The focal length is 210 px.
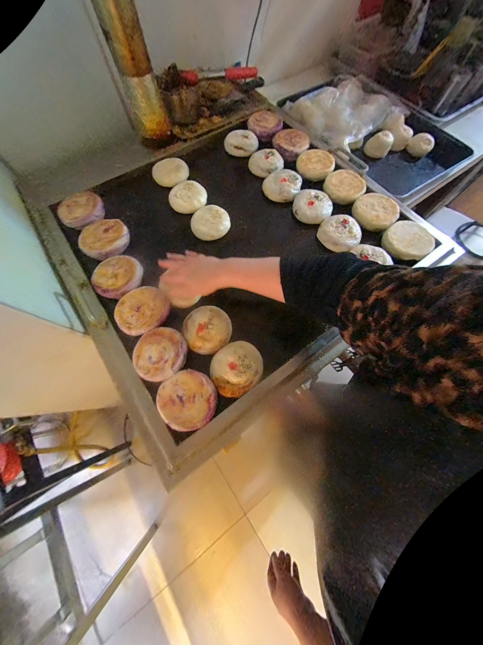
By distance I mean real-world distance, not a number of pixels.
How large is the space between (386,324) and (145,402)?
0.40m

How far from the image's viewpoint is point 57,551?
2.161 ft

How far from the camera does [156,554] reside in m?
1.04

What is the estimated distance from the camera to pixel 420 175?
0.74 meters

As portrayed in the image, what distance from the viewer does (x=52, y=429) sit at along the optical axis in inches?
46.54

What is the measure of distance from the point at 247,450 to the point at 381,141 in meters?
1.64

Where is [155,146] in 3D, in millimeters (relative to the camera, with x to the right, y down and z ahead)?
(-274, -560, 655)

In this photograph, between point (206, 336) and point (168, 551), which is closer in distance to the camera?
point (206, 336)

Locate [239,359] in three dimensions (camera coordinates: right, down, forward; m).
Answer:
(-0.004, 0.072, 0.397)

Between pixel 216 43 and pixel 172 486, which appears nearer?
pixel 172 486

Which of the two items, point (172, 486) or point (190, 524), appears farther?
point (190, 524)

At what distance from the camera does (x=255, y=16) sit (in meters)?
0.69

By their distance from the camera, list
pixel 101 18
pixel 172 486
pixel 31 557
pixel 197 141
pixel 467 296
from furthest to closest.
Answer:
pixel 31 557 > pixel 197 141 > pixel 101 18 > pixel 172 486 > pixel 467 296

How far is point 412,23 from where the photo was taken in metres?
0.88

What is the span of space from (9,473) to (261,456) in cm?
117.2

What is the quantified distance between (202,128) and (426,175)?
0.80 m

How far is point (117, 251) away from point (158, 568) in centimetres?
150.3

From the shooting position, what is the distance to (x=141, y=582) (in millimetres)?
1007

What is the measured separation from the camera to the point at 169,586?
1.01m

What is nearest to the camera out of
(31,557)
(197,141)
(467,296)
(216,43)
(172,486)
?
(467,296)

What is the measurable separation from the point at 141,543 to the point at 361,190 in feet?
5.06

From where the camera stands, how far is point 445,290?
17.9cm

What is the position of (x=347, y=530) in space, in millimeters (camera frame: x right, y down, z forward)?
(140, 272, 270)
